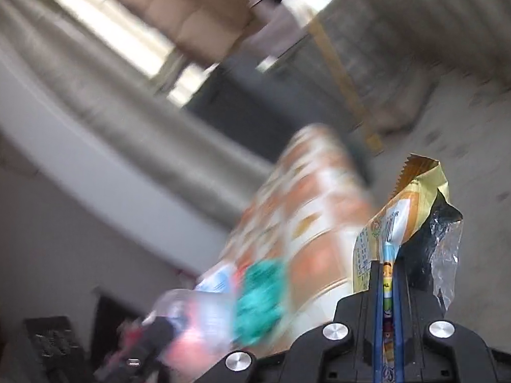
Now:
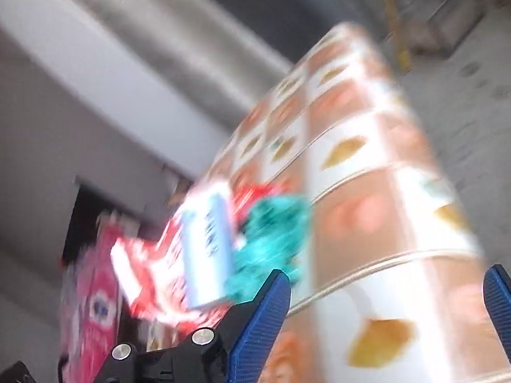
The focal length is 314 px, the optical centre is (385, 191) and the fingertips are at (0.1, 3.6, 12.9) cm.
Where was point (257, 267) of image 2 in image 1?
[252, 308]
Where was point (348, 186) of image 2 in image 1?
[308, 247]
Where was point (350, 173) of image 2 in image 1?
[309, 238]
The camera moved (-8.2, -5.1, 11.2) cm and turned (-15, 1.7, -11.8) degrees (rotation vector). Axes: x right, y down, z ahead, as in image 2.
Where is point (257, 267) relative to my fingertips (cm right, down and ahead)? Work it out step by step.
Match in image 1: (252, 308)
Lens distortion: too large to triangulate
Depth by eye ~ 24.3 cm
Right of the camera ~ -10.7 cm
Down from the camera ~ 6.3 cm
From the fingertips = (right, down, depth) - fingertips = (-10.7, 6.3, 24.3) - (0.1, 3.6, 12.9) = (-10.8, 2.7, 11.4) cm
Would the fingertips close on that exact spot? no
